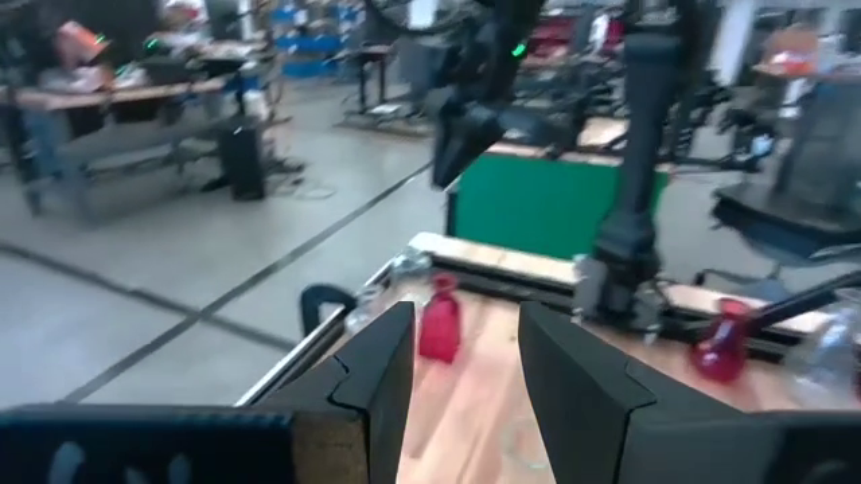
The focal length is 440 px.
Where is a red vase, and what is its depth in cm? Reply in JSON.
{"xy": [440, 315], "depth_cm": 58.1}
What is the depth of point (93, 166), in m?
3.408
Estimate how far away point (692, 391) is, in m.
0.064
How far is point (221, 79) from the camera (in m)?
3.708
